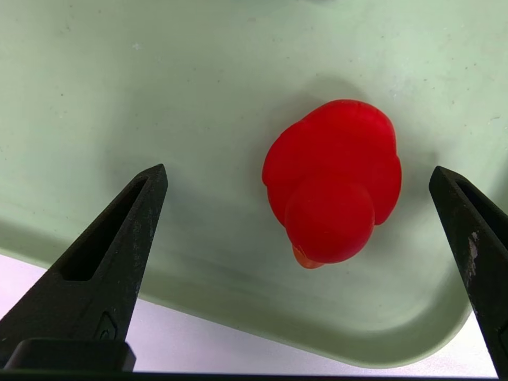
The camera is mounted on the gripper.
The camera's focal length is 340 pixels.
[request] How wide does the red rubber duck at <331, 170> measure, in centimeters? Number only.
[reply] 4.3
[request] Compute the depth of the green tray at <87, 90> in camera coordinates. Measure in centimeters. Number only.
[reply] 12.8
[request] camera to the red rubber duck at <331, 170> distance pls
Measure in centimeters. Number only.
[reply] 10.2
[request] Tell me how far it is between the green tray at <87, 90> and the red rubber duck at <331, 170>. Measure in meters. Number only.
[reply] 0.096
